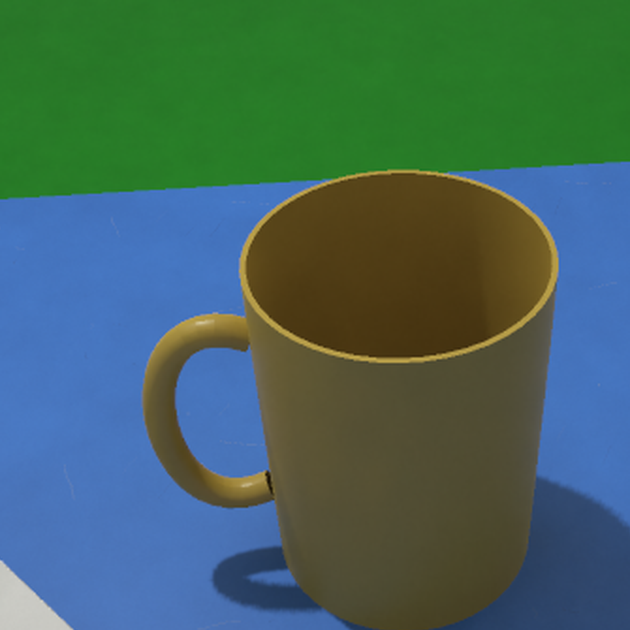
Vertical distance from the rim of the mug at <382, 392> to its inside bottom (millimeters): 114
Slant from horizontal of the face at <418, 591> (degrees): 89
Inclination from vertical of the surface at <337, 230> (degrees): 1
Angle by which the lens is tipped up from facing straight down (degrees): 51
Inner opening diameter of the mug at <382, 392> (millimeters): 87
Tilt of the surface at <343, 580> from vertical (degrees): 1
